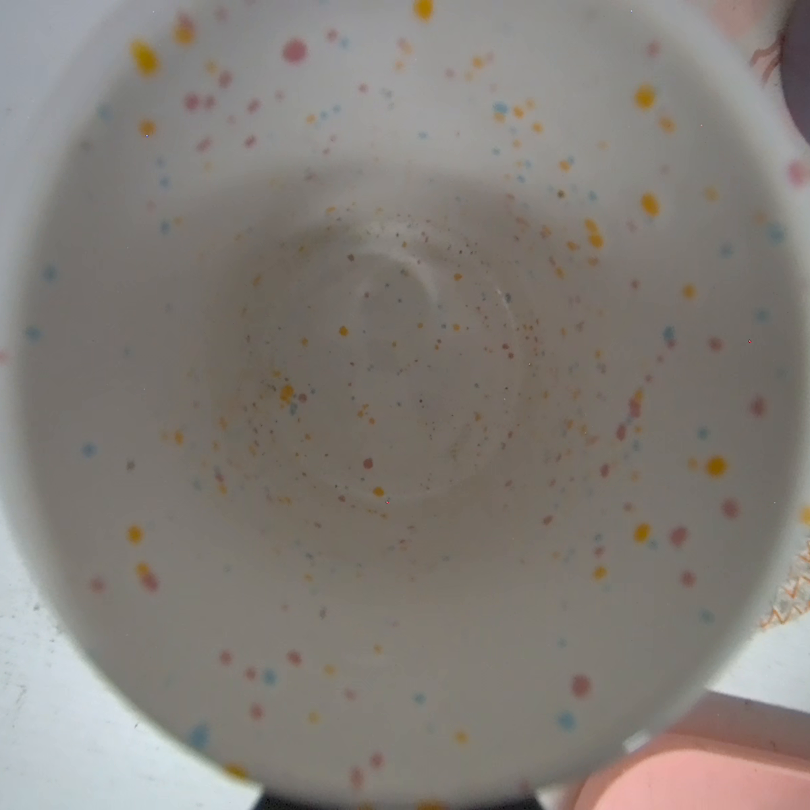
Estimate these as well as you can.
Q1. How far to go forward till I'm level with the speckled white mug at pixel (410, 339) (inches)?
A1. 2.6

